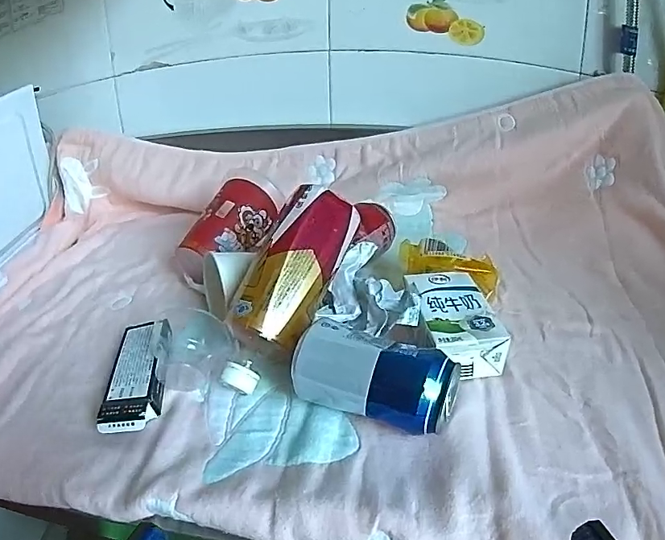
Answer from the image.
Operator: Give me the direct distance from the black box at (135, 388) to the point at (84, 116). Give it in cm. A rough figure will do. Number only.
Robot: 54
Operator: Point to the pink blanket.
Robot: (568, 323)
Operator: Find the milk carton. Give the pixel, then the depth in cm.
Robot: (460, 319), 39cm
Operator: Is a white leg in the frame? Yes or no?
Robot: No.
